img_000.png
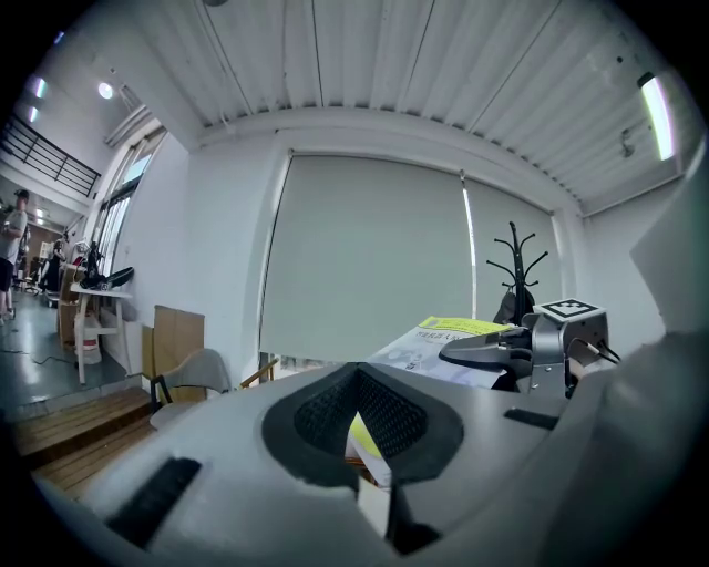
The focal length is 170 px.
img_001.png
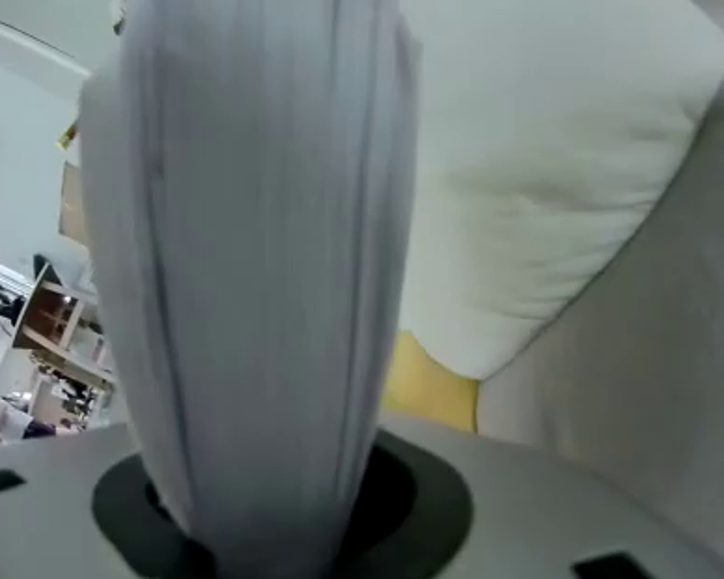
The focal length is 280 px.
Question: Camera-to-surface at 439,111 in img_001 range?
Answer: about 0.21 metres

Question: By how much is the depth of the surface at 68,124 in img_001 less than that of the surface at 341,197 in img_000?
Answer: 0.69 metres

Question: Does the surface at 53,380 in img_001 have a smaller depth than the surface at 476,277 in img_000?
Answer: no

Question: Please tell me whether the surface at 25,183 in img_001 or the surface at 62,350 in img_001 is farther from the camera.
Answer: the surface at 62,350 in img_001

